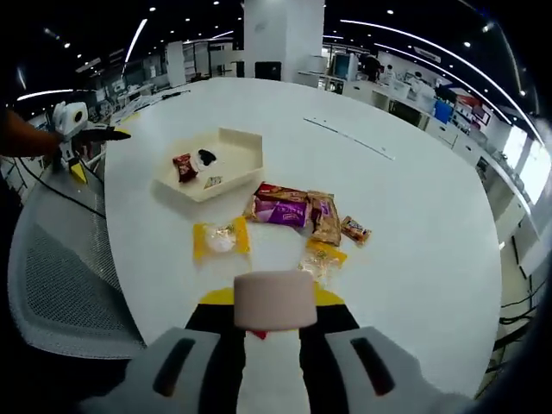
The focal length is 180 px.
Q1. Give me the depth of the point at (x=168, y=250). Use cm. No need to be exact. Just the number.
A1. 20

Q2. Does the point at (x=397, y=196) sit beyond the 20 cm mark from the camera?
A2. Yes

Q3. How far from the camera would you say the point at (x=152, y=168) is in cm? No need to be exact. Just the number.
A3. 33

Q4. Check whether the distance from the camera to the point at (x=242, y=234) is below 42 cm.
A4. Yes

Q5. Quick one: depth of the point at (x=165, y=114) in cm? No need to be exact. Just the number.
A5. 62

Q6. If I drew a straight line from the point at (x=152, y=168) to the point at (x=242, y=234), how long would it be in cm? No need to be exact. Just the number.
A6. 29

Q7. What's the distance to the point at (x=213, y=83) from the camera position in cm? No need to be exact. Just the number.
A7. 119

